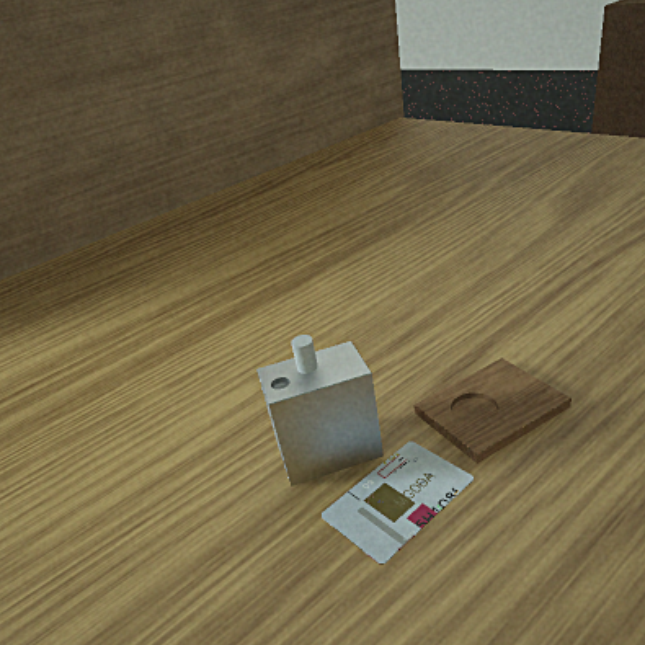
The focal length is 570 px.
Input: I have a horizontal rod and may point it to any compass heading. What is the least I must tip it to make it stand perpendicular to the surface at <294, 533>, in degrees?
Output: 90
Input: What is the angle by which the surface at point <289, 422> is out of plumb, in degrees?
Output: 0
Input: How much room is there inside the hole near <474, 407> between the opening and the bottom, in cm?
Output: 0.5
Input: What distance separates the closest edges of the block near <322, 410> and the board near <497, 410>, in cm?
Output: 3.7
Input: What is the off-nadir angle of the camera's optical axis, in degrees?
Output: 59
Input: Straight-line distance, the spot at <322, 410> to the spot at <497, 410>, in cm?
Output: 13.3
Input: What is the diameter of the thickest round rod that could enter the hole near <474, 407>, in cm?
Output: 3.3
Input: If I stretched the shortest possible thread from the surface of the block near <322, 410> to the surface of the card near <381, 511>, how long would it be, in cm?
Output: 0.5
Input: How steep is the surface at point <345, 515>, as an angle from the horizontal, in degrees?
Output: 0
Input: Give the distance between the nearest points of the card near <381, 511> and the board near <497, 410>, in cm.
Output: 1.1
